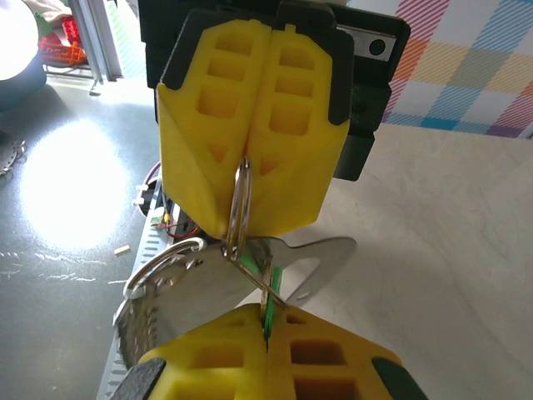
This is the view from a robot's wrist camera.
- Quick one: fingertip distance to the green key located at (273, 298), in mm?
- I estimate 13 mm.
